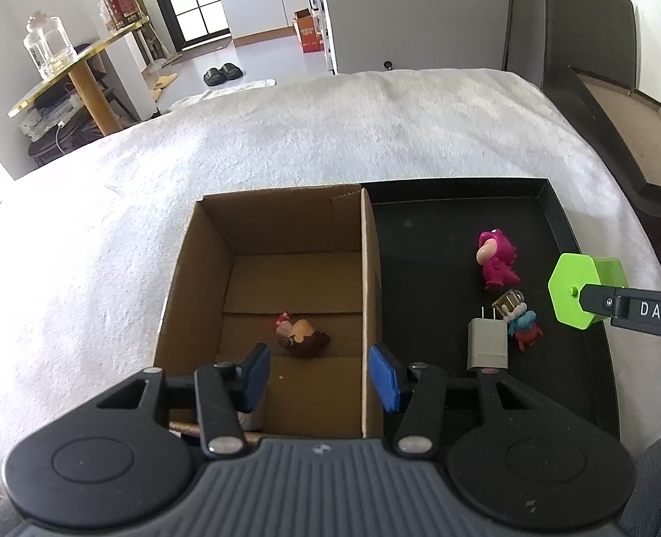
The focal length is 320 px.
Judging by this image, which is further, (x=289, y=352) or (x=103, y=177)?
(x=103, y=177)

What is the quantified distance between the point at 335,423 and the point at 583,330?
0.267 metres

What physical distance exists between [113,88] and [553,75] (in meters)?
1.780

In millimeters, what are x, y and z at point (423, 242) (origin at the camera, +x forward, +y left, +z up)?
(334, -99, 28)

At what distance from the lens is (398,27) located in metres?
1.181

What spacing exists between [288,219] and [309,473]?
0.836 feet

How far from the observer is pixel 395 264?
0.325 meters

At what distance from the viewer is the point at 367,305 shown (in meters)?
0.206

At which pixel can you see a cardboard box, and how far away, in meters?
[208, 270], 0.285 meters

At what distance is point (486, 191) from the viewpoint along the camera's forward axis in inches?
13.71

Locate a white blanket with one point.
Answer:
(281, 131)

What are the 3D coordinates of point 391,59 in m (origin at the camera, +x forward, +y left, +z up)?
(1.332, -0.308, 1.030)

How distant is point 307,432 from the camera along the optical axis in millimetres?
245

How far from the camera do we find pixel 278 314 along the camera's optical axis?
0.304 m

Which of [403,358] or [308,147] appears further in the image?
[308,147]

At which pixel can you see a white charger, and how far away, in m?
(488, 346), 0.255 m

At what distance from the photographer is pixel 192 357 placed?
0.244 m

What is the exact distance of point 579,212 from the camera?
1.104 feet

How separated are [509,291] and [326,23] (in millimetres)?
1598

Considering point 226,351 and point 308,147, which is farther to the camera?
point 308,147
